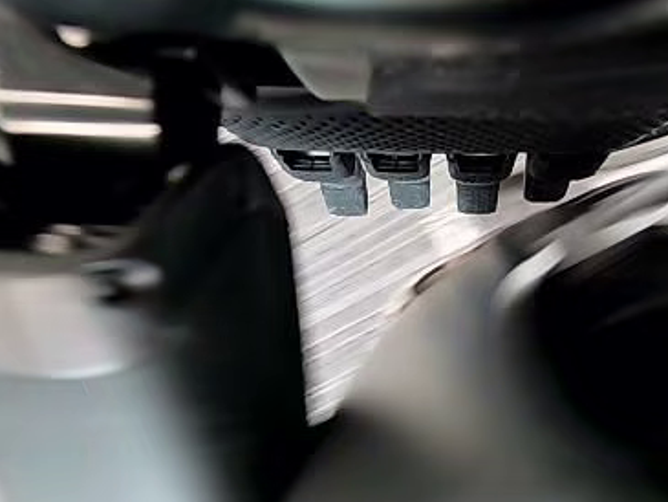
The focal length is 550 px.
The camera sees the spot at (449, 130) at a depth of 7.4 cm.
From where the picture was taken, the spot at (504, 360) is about 10.4 cm away.
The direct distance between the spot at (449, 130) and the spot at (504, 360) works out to 5.1 cm.
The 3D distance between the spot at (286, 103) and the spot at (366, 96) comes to 1.0 cm.
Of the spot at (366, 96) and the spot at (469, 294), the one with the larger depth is the spot at (469, 294).
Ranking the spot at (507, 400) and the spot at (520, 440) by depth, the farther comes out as the spot at (507, 400).
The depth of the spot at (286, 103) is 6.7 cm.
